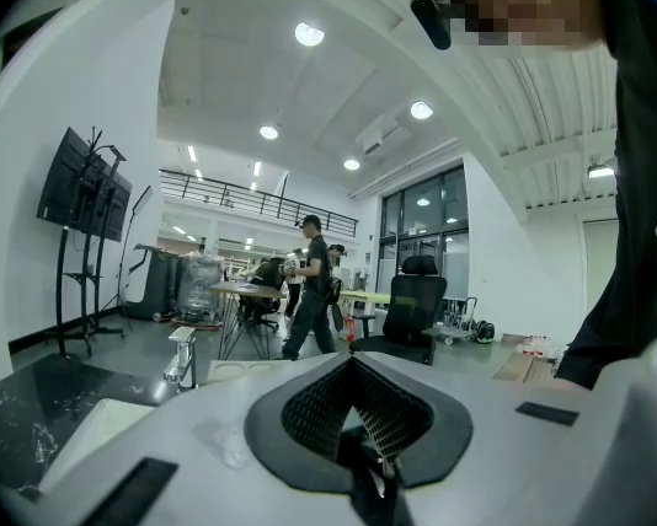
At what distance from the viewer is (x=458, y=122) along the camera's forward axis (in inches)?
44.61

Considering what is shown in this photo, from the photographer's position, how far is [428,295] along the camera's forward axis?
53.06 inches

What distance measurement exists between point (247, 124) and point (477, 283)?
772.1 centimetres

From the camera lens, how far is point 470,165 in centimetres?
342.8

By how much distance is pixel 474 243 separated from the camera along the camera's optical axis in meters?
3.323

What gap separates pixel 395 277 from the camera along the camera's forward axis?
1656mm

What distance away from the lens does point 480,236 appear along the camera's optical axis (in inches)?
126.65

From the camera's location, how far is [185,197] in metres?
4.749

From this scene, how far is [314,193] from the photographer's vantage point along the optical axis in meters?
6.822

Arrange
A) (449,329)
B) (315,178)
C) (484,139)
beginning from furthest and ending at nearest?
(315,178) → (449,329) → (484,139)

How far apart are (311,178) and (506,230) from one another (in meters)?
6.437

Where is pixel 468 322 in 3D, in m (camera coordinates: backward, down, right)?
(-2.762, 1.111, 2.525)

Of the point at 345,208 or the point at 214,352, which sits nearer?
the point at 214,352

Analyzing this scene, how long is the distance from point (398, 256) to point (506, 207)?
3399 mm

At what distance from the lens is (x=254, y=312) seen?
273.0 centimetres

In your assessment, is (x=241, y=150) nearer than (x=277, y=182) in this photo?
Yes

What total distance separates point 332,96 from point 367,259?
5119mm

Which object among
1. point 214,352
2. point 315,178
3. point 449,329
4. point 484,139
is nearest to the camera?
point 484,139

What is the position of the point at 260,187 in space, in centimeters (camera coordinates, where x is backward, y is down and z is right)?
(-817.6, -350.2, -322.1)

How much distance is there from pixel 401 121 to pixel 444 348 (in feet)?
17.924

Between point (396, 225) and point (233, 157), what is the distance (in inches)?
255.82

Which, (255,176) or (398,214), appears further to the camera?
(255,176)

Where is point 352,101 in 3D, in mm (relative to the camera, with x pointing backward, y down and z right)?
(-3938, -4258, 526)
